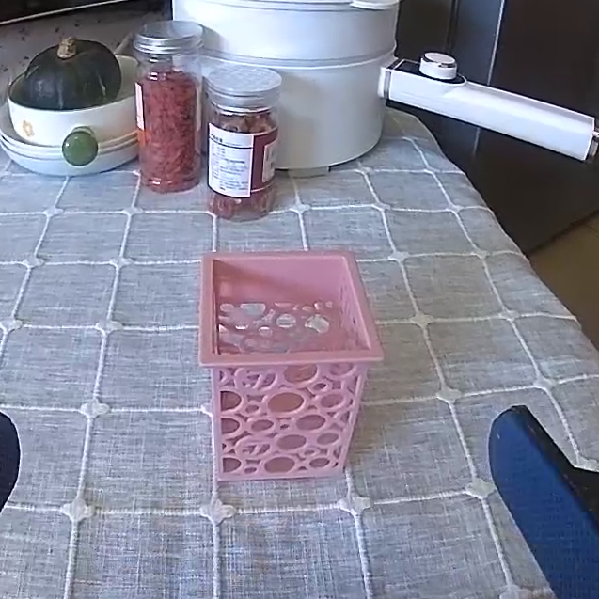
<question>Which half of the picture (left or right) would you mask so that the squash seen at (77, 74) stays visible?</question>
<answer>right</answer>
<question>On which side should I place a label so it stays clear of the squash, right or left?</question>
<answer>right</answer>
